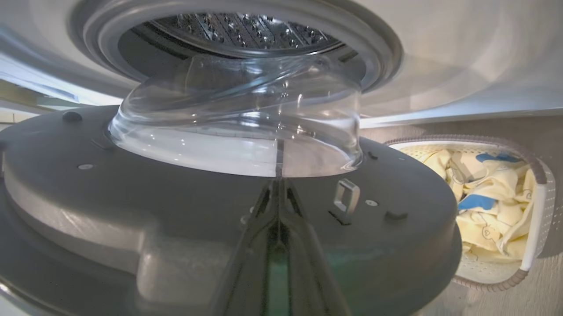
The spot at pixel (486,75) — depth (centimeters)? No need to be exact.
19 cm.
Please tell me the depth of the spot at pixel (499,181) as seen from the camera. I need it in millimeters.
336 mm.
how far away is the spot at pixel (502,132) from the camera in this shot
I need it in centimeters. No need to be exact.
32 cm.
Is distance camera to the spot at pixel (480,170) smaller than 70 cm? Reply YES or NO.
YES.
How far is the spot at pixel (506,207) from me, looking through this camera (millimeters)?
323 mm.
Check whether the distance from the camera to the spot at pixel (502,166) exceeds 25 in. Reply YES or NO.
NO.
